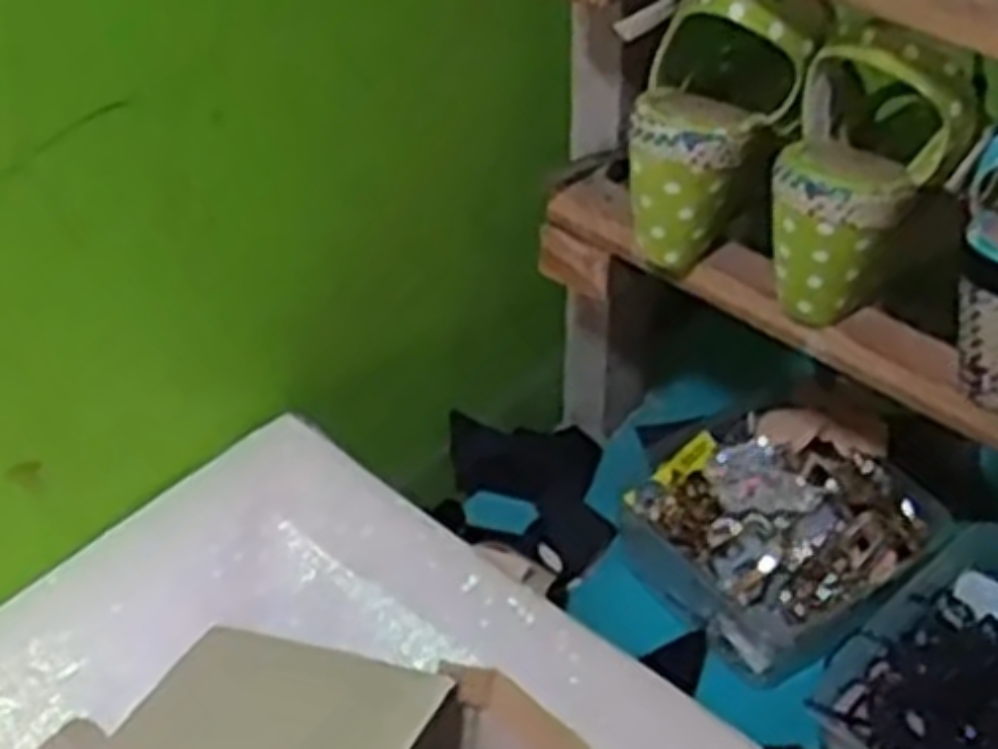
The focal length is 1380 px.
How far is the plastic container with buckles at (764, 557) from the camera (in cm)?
87.6
